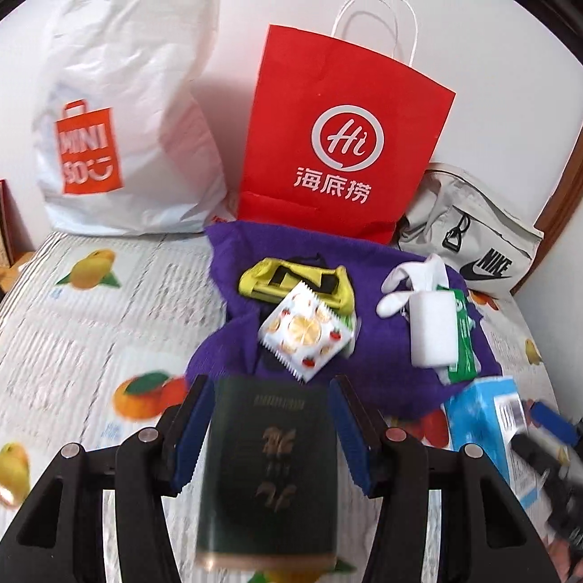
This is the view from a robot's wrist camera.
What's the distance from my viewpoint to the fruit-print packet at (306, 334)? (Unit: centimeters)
23.2 cm
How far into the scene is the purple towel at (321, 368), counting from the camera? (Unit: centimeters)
24.8 cm
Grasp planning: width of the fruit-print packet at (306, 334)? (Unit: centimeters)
6.5 cm
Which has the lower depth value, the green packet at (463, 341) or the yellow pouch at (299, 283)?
the yellow pouch
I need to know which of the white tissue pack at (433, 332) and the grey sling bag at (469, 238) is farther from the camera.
the grey sling bag
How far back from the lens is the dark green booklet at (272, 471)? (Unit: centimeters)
13.4 cm
